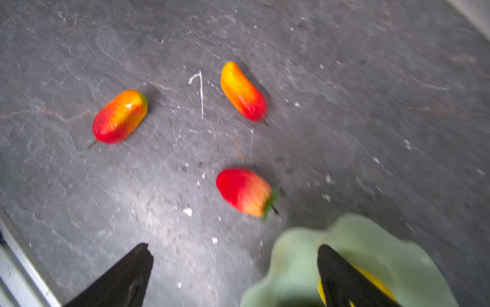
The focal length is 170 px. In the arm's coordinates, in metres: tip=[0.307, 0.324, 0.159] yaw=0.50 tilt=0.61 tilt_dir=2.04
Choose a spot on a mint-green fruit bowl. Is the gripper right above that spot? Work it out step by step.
Mint-green fruit bowl: pixel (393, 259)
Spot straight below the gripper: (238, 208)
Error right in the image ≈ 0.166 m
Error up in the image ≈ -0.040 m
Image right, in the arm's axes = (cos(yaw), sin(yaw)) = (cos(0.50), sin(0.50)) = (0.878, 0.479)
Image up, in the arm's axes = (-sin(yaw), cos(yaw)) = (-0.479, 0.878)
Move = error right · image right + error up · image up = 0.166 · (0.878, 0.479) + (-0.040) · (-0.479, 0.878) = (0.165, 0.044) m
Target = tip + move = (0.307, 0.324) + (0.165, 0.044) = (0.472, 0.368) m
Distance to move = √(0.165² + 0.044²) = 0.171 m
Lined up (within 0.02 m)? 0.171 ≥ 0.02, so no
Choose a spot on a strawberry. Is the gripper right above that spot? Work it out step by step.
Strawberry: pixel (244, 189)
Spot straight below the gripper: (238, 208)
Error right in the image ≈ 0.005 m
Error up in the image ≈ 0.027 m
Image right, in the arm's axes = (cos(yaw), sin(yaw)) = (cos(0.50), sin(0.50)) = (0.878, 0.479)
Image up, in the arm's axes = (-sin(yaw), cos(yaw)) = (-0.479, 0.878)
Move = error right · image right + error up · image up = 0.005 · (0.878, 0.479) + 0.027 · (-0.479, 0.878) = (-0.009, 0.026) m
Target = tip + move = (0.307, 0.324) + (-0.009, 0.026) = (0.298, 0.350) m
Distance to move = √((-0.009)² + 0.026²) = 0.028 m
Lined up (within 0.02 m)? 0.028 ≥ 0.02, so no
